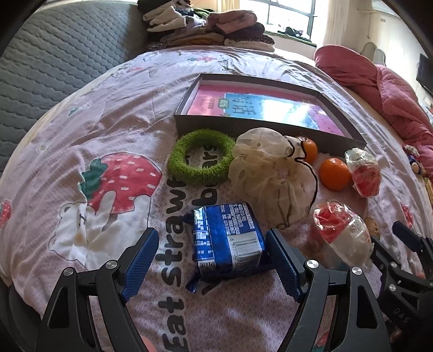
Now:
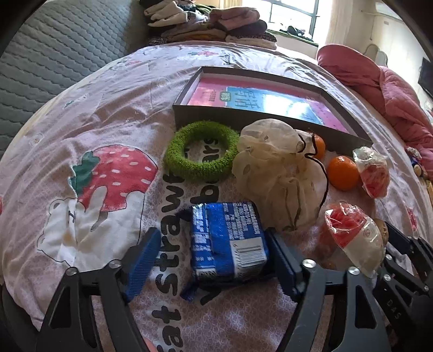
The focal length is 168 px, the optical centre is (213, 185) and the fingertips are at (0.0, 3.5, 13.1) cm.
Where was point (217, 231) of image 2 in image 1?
[216, 229]
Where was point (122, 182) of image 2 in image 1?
[129, 187]
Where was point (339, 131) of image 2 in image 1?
[332, 134]
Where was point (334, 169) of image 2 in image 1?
[325, 171]
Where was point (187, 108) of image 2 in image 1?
[187, 118]
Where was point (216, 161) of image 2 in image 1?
[214, 167]
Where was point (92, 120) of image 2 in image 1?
[97, 127]
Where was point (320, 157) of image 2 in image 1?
[311, 159]
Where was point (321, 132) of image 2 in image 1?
[313, 136]
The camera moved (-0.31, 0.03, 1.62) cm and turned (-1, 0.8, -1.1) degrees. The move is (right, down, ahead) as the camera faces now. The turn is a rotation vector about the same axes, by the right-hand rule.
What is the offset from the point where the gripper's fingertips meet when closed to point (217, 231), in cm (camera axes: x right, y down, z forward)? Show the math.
Match in image 1: (216, 229)
Lens distortion: small
Without the rotation = (216, 229) rotated by (1, -0.8, 1.1) degrees = (213, 226)
Parallax in y = 226 − 231 = -5 px, too small to triangulate
Depth by eye ≈ 10.1 cm
Right of the camera = (x − centre x) × depth / focal length = (217 − 213) × 10.1 / 168 = 0.2 cm
Down from the camera = (y − centre y) × depth / focal length = (231 − 185) × 10.1 / 168 = 2.8 cm
Offset = (right, down, depth) − fingertips = (0.2, 2.8, 10.1) − (0.0, 3.5, 13.1) = (0.2, -0.7, -3.0) cm
Between the fingers? maybe
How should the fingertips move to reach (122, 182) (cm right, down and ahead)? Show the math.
Match in image 1: (129, 187)
Lens distortion: too large to triangulate
Depth by eye ≈ 14.0 cm
Right of the camera ≈ -8.6 cm
Down from the camera ≈ -0.3 cm
Offset = (right, down, depth) − fingertips = (-8.6, -0.3, 14.0) − (0.0, 3.5, 13.1) = (-8.6, -3.8, 0.9) cm
Between the fingers? no
